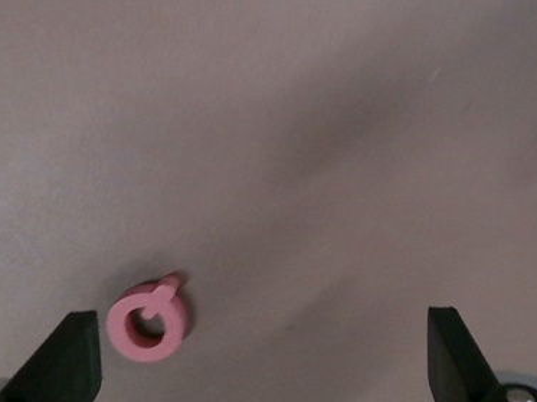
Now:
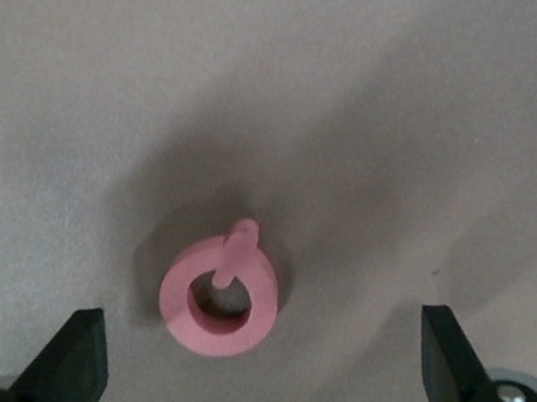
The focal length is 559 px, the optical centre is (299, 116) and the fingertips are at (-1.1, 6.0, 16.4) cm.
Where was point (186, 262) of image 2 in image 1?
[126, 300]
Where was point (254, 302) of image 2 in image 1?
[168, 330]
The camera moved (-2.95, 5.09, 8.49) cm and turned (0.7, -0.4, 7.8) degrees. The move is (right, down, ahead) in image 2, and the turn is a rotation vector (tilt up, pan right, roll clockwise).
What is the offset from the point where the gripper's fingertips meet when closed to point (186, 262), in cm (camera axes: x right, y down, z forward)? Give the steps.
Same point in image 1: (126, 300)
Lens distortion: small
Corrected for the turn = (126, 300) rotated by (-0.7, 0.4, -7.8) degrees = (157, 329)
Shift in y = 329 - 262 = 67 px
Pixels from centre = 329 - 116 = 213 px
Depth = (focal length * move down - pixels from centre * move ahead) / shift = (559 * 5.09 - 213 * 8.49) / 67 = (2845.31 - 1808.37) / 67 = 1036.94 / 67 = 15.5 cm
Right of the camera = (x - centre x) * depth / focal length = (186 - 299) * 15.5 / 559 = -3.1 cm
Down from the camera = (y - centre y) * depth / focal length = (262 - 116) * 15.5 / 559 = 4.0 cm
Offset = (right, down, depth) - fingertips = (-3.1, 4.0, 15.5) - (-1.1, 6.0, 16.4) = (-2.0, -2.0, -0.9) cm
Between the fingers? no
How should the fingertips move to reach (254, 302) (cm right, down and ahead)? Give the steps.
Same point in image 1: (168, 330)
Lens distortion: small
Corrected for the turn = (168, 330) rotated by (-0.7, 0.4, -7.8) degrees = (202, 353)
Shift in x = 202 - 254 = -52 px
Pixels from centre = 202 - 299 = -97 px
Depth = (focal length * move right - pixels from centre * move ahead) / shift = (559 * (-2.95) - (-97) * 8.49) / (-52) = (-1649.05 - (-823.53)) / (-52) = -825.52 / (-52) = 15.9 cm
Right of the camera = (x - centre x) * depth / focal length = (254 - 299) * 15.9 / 559 = -1.3 cm
Down from the camera = (y - centre y) * depth / focal length = (302 - 116) * 15.9 / 559 = 5.3 cm
Offset = (right, down, depth) - fingertips = (-1.3, 5.3, 15.9) - (-1.1, 6.0, 16.4) = (-0.2, -0.7, -0.5) cm
Between the fingers? yes
